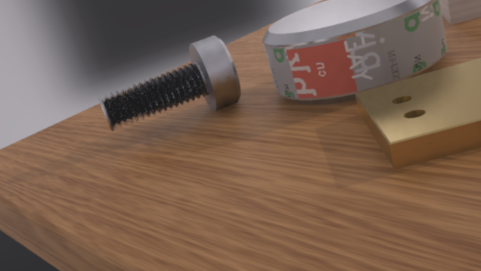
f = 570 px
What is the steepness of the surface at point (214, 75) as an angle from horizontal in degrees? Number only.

81

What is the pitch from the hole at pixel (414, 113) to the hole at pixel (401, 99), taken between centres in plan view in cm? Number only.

2

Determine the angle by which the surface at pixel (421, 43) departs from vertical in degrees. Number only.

0

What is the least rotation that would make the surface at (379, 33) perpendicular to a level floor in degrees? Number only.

0

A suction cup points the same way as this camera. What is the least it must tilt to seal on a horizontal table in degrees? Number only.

72

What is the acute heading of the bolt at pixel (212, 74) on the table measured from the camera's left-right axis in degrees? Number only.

18

